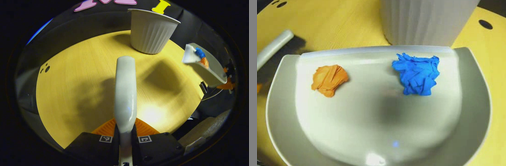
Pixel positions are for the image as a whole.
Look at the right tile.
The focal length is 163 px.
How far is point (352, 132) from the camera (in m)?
0.159
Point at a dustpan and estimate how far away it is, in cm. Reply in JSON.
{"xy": [379, 158], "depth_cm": 14.9}
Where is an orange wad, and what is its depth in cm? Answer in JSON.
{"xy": [329, 79], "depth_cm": 16.4}
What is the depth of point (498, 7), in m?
0.372
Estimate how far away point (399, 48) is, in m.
0.168
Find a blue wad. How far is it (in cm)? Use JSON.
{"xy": [417, 73], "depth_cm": 16.1}
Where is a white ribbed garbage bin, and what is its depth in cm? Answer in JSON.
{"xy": [427, 3], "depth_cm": 16.7}
